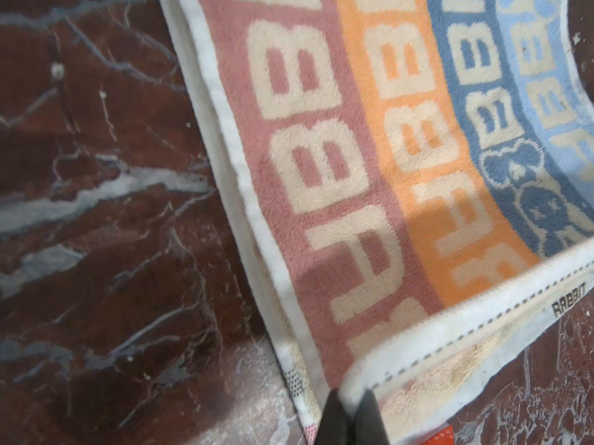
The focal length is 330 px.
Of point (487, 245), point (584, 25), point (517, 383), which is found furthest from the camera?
point (584, 25)

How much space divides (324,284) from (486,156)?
0.394 feet

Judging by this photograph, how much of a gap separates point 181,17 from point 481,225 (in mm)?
161

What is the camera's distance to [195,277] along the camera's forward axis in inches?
5.25

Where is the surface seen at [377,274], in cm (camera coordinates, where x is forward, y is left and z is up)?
(14.4, -3.6, -2.2)

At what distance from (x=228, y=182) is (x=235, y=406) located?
0.082 m

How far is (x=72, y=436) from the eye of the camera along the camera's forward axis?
0.118 metres

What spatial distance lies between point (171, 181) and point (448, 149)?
0.439 feet

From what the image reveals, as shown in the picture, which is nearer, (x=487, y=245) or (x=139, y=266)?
(x=139, y=266)

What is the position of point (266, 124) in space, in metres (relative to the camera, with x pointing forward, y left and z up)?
(0.138, 0.011, 0.037)

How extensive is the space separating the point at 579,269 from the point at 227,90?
6.62 inches

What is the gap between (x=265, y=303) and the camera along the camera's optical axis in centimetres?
14.1

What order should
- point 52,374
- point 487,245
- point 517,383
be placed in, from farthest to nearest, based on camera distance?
1. point 517,383
2. point 487,245
3. point 52,374

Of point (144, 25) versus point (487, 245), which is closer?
point (144, 25)

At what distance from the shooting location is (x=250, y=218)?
136 mm

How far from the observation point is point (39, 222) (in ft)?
0.391

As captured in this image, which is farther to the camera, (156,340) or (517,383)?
(517,383)

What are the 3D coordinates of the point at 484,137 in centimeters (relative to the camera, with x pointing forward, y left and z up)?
(17.7, -11.0, 4.6)

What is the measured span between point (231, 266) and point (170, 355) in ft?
0.116

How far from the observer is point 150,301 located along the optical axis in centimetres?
12.8

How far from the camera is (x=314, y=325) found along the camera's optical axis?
135 mm

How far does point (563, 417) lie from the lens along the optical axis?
0.210 m

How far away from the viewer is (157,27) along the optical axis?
0.439 feet
